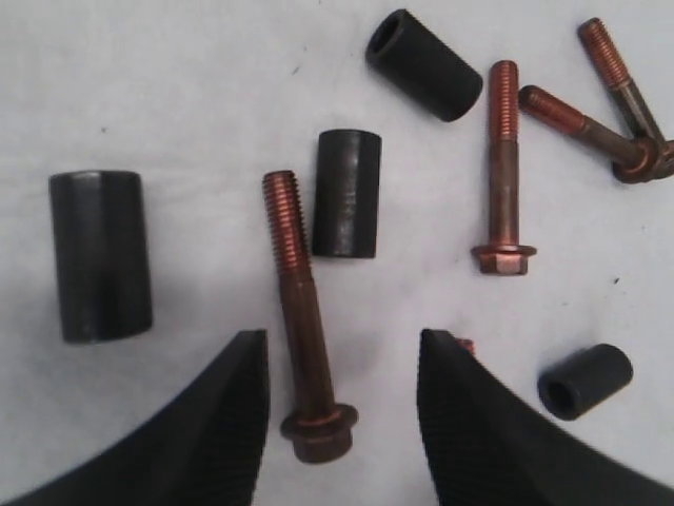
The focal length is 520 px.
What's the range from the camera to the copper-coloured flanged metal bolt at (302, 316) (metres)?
0.129
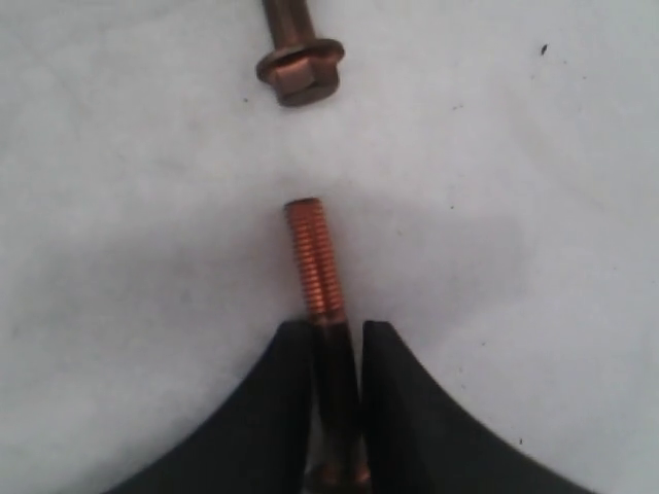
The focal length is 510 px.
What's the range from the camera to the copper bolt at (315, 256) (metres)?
0.108
